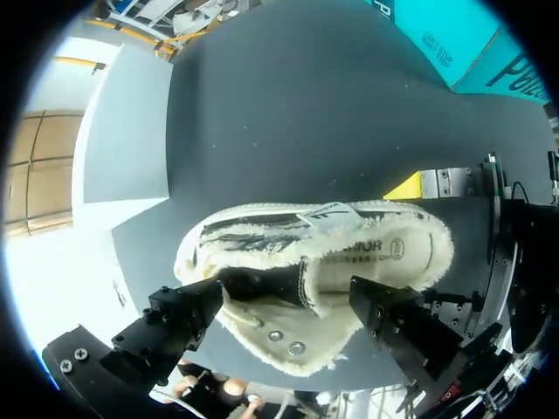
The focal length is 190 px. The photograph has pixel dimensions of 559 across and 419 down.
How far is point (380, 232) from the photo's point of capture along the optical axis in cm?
9.9

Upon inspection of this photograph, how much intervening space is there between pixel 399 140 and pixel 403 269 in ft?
0.374

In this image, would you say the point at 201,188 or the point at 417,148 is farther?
the point at 201,188

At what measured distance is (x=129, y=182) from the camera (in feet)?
0.566

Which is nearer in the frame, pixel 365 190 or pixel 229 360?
pixel 365 190

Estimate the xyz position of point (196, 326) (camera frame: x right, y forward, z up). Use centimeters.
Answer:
(-4.2, 7.0, -5.3)

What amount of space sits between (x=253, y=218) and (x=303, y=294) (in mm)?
73

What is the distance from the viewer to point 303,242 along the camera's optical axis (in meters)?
0.090

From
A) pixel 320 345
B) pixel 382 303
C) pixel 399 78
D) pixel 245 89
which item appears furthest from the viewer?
pixel 245 89

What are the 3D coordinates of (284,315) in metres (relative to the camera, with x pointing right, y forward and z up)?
(-0.001, 0.119, -0.072)

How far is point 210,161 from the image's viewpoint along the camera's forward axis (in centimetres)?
20.6

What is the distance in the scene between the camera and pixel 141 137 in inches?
7.44

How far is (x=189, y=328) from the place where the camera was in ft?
0.204

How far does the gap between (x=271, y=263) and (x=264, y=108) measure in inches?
6.54

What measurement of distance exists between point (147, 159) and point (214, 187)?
12.2cm

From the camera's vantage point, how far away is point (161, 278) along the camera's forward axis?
275 mm

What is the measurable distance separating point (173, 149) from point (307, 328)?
0.926ft

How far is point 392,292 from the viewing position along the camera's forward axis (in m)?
0.072

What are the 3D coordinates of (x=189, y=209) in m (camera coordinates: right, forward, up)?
(-0.128, 0.225, 0.009)

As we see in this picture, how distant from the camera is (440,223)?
95 millimetres

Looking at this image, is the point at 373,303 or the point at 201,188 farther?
the point at 201,188

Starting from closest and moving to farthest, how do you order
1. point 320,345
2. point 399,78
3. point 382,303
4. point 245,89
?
point 382,303
point 320,345
point 399,78
point 245,89

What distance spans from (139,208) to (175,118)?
0.524 ft
